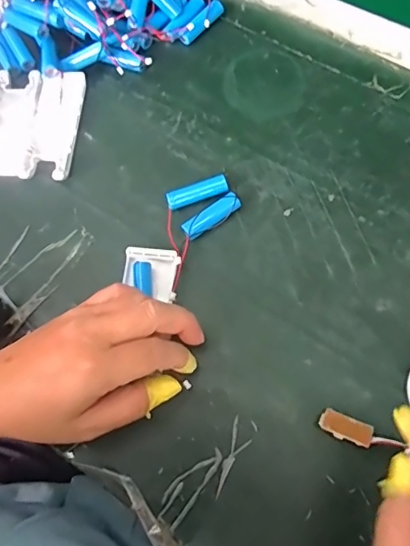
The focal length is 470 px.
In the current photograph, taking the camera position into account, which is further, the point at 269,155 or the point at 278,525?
the point at 269,155

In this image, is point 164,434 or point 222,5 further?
point 222,5

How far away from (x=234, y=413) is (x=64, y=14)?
356 mm

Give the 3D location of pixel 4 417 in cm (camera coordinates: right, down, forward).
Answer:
(-11.6, 8.1, 28.6)

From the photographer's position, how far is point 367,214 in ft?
1.21

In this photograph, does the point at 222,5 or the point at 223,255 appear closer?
the point at 223,255

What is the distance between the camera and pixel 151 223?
37.9cm

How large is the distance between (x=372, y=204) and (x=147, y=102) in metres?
0.21

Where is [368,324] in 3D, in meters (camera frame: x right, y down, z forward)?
(0.118, 0.035, 0.347)

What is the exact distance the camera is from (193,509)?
326 millimetres

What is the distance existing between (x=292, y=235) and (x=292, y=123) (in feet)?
0.33

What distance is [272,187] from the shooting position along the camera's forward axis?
38.0cm

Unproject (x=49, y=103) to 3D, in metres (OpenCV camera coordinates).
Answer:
(-0.136, -0.150, 0.399)

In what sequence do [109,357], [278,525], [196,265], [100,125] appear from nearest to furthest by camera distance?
[109,357] < [278,525] < [196,265] < [100,125]

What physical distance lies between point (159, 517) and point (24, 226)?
9.22 inches

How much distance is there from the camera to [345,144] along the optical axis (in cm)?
38.3

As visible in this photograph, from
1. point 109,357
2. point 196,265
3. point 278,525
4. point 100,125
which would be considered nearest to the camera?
point 109,357

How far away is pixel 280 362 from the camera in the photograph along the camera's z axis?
345 millimetres

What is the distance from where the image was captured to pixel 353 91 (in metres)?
0.40

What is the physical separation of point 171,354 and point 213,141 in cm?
18.5

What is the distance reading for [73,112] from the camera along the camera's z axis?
39.9 centimetres

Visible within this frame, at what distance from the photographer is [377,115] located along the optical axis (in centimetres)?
38.8

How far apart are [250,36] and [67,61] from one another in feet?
0.56
